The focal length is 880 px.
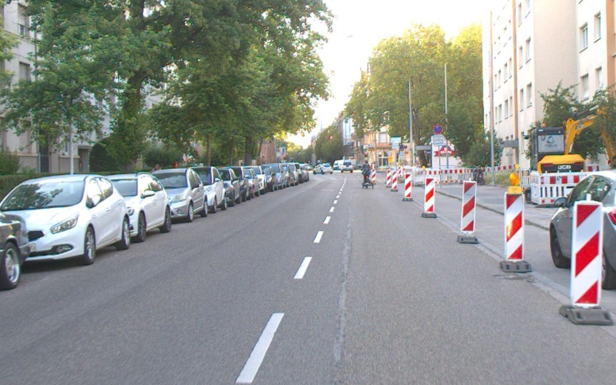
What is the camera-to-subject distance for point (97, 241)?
15287 mm

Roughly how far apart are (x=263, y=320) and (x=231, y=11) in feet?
99.4

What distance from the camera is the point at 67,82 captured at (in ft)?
106

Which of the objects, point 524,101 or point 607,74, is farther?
point 524,101

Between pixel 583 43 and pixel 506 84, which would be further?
pixel 506 84

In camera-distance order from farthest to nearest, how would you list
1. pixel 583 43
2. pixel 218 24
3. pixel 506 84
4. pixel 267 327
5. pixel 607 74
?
pixel 506 84 → pixel 583 43 → pixel 607 74 → pixel 218 24 → pixel 267 327

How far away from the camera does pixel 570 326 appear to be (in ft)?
29.0

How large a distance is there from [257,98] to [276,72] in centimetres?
1143

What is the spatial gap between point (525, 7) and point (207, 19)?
26.7 metres

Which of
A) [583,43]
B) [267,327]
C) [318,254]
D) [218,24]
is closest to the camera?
[267,327]

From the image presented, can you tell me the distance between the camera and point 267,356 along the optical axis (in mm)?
7365

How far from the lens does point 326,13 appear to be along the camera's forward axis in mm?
42248

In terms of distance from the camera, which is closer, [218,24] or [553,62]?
[218,24]

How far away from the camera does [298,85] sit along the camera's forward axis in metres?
78.8

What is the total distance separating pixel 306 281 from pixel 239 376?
17.3 ft

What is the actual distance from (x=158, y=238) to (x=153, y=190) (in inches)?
46.3

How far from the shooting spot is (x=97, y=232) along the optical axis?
15.4 meters

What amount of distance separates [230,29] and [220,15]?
3.25 meters

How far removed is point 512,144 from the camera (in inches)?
2447

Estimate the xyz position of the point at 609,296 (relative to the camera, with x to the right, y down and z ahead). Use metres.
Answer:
(3.62, 1.19, 10.44)

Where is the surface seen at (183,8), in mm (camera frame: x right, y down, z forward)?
(-4838, -6876, 35004)

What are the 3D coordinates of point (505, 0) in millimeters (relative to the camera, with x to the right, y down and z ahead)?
(15837, -14698, 69694)

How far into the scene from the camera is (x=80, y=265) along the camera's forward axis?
14.9 metres
